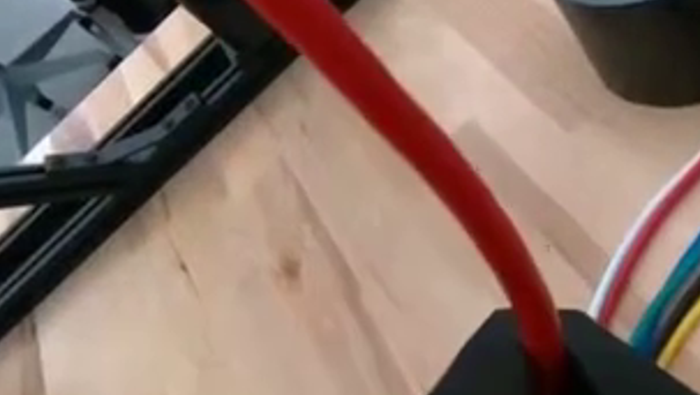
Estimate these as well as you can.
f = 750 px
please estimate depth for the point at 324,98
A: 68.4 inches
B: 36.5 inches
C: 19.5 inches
C
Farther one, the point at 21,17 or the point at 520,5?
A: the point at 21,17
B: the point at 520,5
A
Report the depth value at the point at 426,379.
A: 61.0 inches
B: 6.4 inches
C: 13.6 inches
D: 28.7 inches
C
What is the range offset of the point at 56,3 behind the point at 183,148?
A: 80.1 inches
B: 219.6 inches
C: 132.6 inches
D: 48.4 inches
A
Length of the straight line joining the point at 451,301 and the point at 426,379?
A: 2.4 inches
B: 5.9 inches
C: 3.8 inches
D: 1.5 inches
D
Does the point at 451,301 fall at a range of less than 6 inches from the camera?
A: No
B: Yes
A
